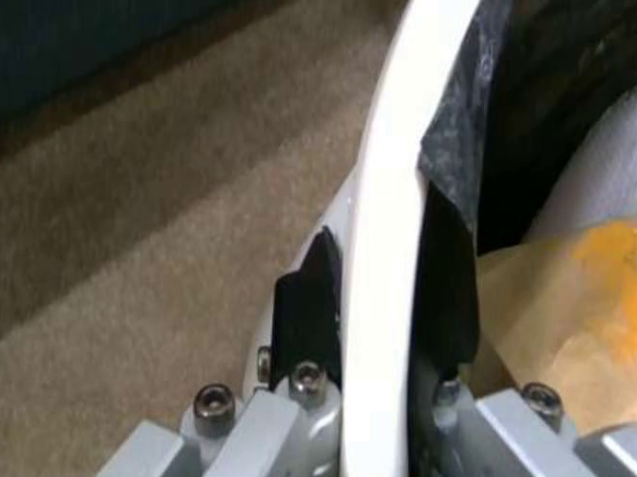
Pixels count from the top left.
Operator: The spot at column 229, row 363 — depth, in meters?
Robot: 0.420m
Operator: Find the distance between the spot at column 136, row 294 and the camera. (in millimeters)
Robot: 423mm
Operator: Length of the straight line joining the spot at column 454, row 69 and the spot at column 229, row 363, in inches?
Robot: 14.2in
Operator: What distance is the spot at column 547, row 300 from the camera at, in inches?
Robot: 6.0in
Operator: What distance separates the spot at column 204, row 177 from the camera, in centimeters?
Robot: 48.6cm
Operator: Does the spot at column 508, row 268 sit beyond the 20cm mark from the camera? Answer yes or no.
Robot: no
